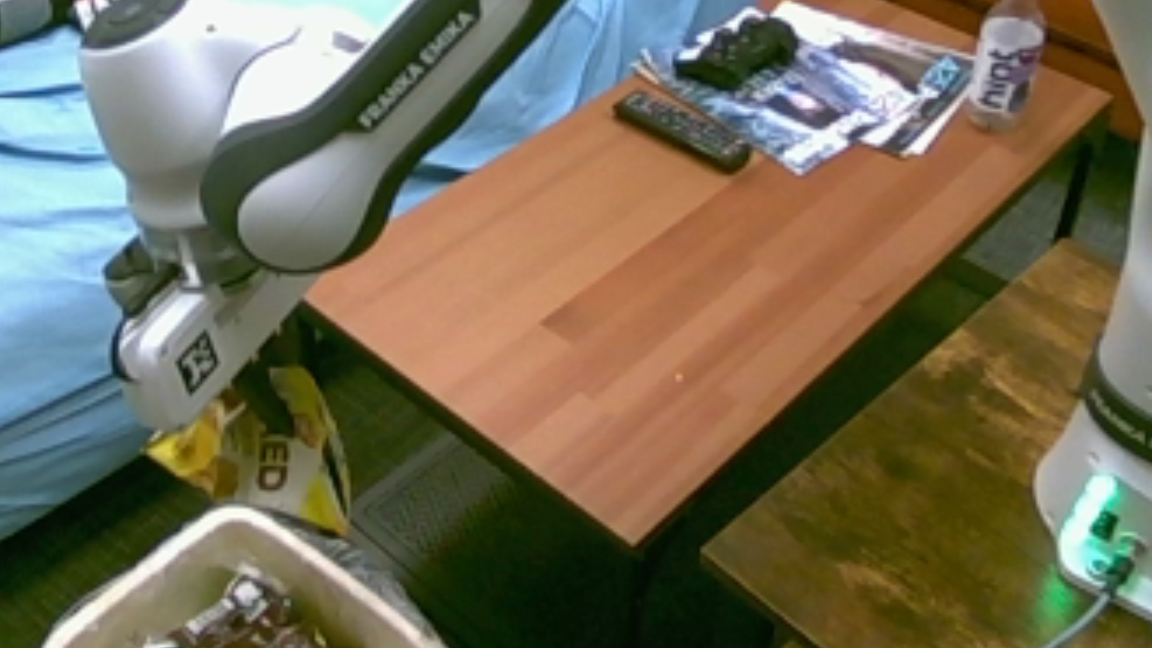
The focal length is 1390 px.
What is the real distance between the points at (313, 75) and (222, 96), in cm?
7.1
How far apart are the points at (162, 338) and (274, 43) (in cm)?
19.3
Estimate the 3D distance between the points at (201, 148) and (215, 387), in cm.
17.1
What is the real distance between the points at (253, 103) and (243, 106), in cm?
1.1
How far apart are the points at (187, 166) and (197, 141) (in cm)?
1.7
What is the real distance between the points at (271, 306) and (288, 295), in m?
0.02
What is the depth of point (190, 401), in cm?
86.5
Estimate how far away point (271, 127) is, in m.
0.73
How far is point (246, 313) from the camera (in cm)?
90.3
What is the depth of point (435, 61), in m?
0.71
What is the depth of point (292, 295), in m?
0.94
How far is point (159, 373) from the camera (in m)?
0.84
